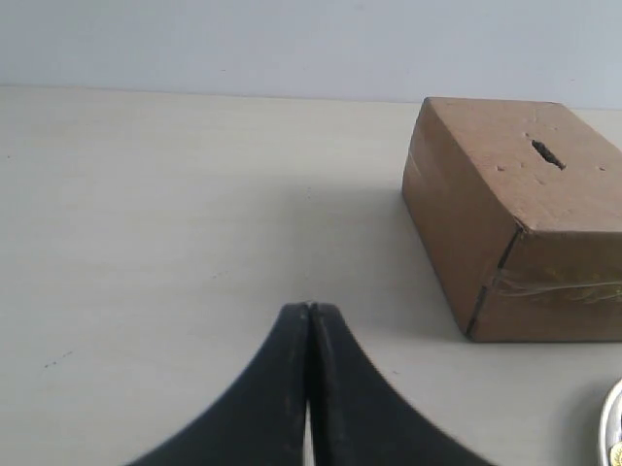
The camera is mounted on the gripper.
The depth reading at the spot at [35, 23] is 582 millimetres.
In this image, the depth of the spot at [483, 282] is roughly 313 millimetres.
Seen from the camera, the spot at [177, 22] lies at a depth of 598 millimetres.
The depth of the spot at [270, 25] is 611 millimetres.
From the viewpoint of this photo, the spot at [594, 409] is 308 millimetres away.
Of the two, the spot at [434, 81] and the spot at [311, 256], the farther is the spot at [434, 81].
